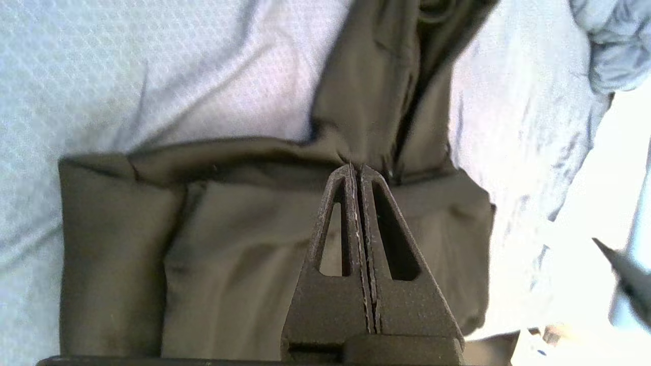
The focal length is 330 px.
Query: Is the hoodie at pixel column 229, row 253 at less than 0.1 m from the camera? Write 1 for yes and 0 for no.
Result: 0
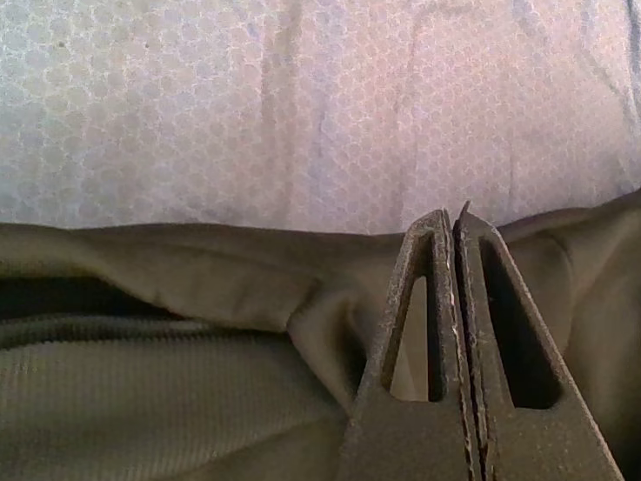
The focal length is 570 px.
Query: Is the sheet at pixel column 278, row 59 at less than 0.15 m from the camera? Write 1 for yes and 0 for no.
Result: 0
